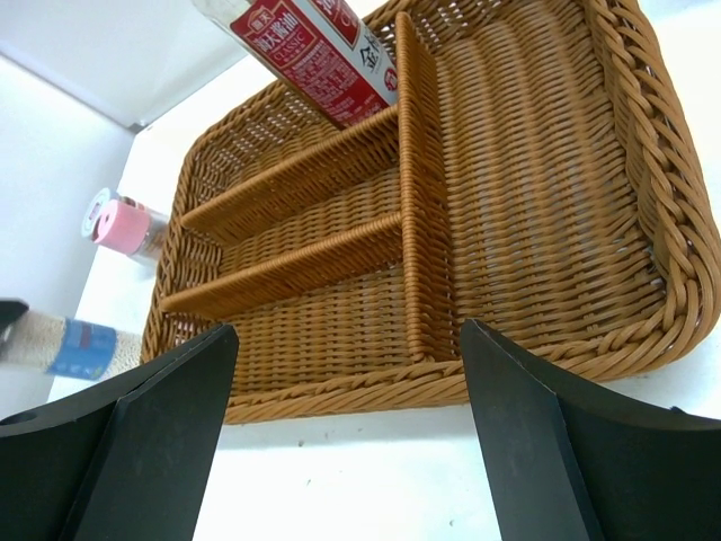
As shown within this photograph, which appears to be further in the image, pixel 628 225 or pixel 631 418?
pixel 628 225

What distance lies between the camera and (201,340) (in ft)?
0.406

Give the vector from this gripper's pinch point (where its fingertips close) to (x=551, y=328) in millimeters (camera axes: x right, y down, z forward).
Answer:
(103, 9, 79)

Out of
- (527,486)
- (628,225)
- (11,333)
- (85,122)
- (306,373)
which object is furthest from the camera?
(85,122)

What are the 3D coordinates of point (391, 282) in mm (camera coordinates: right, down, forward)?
(20, 5, 307)

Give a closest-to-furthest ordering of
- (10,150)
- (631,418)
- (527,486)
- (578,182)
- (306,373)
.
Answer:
(631,418) < (527,486) < (578,182) < (306,373) < (10,150)

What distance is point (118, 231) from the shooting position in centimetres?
41.2

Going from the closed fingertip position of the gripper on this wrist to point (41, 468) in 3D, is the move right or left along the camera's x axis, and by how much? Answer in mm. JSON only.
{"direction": "left", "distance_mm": 39}

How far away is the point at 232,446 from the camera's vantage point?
35.6cm

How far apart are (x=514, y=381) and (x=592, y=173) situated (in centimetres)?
19.2

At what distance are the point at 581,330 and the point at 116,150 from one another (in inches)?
35.17

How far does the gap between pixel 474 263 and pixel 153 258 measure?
0.329 meters

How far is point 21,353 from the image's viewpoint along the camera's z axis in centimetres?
36.7

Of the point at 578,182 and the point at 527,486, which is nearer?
the point at 527,486

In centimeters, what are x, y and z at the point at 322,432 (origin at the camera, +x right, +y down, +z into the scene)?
(-2.7, 10.9, 30.7)

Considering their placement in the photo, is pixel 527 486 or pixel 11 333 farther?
pixel 11 333

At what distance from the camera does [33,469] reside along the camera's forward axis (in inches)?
2.28

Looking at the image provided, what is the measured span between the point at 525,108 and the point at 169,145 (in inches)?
22.43

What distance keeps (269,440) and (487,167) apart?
0.251 m

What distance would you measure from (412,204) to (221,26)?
0.147 meters

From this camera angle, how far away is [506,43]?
0.312 metres

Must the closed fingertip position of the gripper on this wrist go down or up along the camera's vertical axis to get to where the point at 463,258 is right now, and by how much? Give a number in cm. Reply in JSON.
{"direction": "up", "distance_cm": 2.9}

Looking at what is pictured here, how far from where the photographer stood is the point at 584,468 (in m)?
0.067

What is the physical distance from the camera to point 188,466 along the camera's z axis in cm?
10.8

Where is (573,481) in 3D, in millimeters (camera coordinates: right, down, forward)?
(34, 33, 70)

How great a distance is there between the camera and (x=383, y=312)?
30.2cm

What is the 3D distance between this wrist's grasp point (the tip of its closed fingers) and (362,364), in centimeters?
15.5
